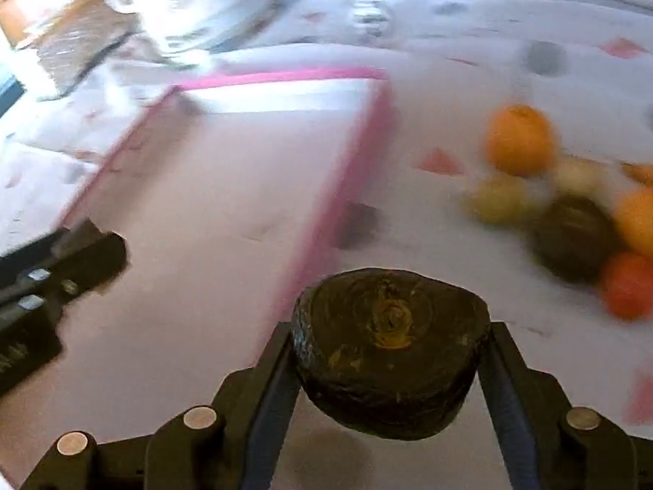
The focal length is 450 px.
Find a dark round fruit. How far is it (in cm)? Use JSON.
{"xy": [389, 352], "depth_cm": 9.9}
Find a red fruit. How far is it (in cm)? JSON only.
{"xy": [634, 285], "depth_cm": 16.4}
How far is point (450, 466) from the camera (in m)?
0.145
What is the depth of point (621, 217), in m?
0.186
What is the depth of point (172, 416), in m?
0.169
